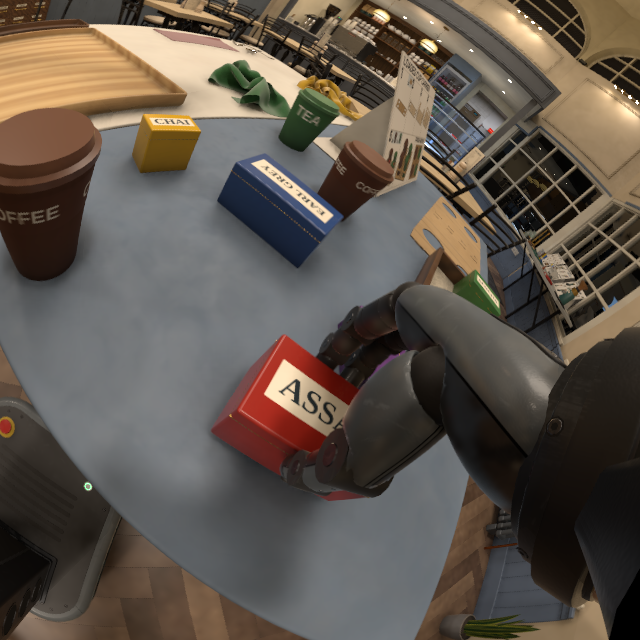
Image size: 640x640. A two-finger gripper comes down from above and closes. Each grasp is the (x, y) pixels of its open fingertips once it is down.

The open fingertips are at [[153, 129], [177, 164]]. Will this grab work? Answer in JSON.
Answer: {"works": true}

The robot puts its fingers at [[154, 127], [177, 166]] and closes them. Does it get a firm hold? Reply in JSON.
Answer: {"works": true}

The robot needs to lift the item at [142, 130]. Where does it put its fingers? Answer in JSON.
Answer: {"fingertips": [[136, 132], [192, 160]]}

